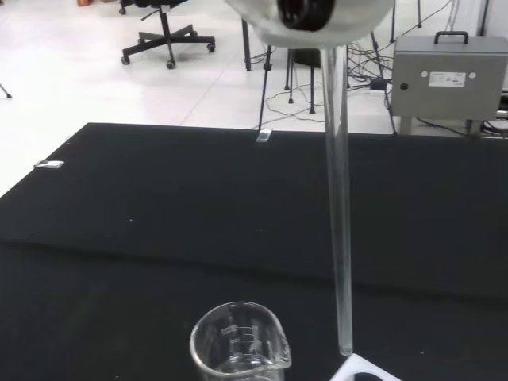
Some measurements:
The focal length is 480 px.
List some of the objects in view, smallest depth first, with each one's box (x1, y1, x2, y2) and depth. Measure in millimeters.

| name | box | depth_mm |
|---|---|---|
| glass beaker | [190, 302, 291, 381] | 406 |
| metal clip | [33, 160, 64, 169] | 793 |
| metal clip | [256, 129, 272, 143] | 822 |
| gray metal box | [392, 36, 508, 121] | 2072 |
| black office chair | [121, 0, 216, 70] | 3620 |

